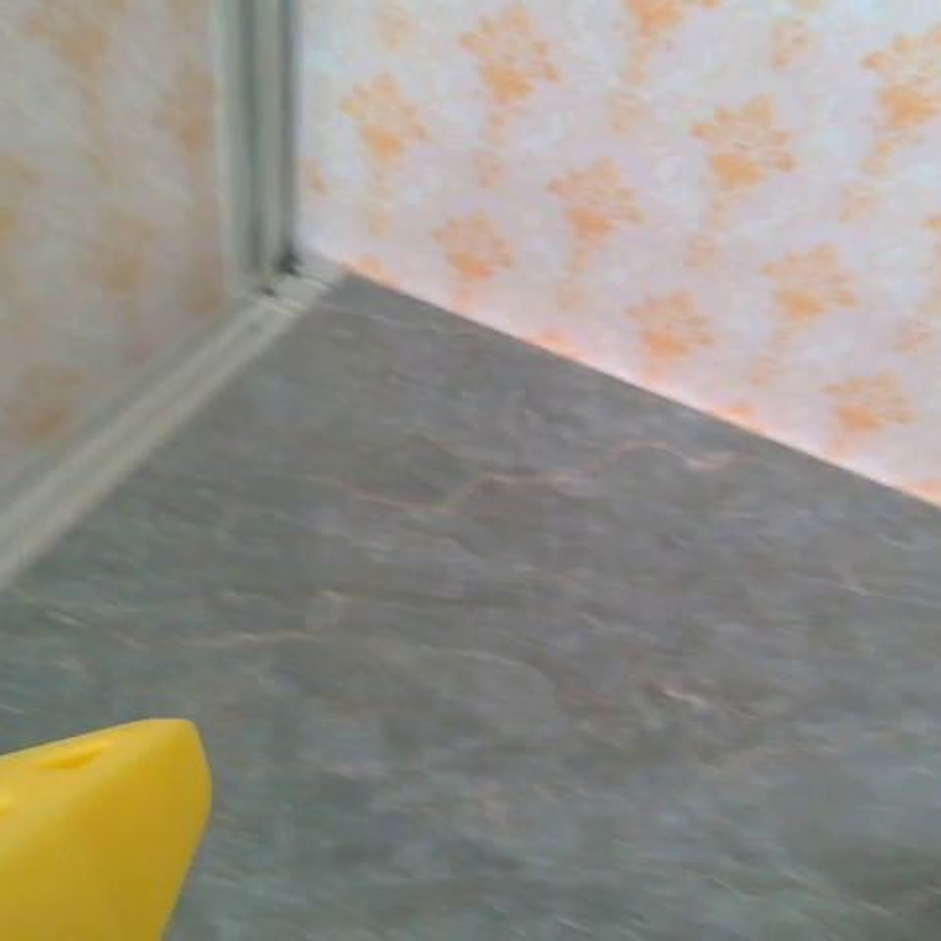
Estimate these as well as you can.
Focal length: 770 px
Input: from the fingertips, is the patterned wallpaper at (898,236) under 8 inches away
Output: No
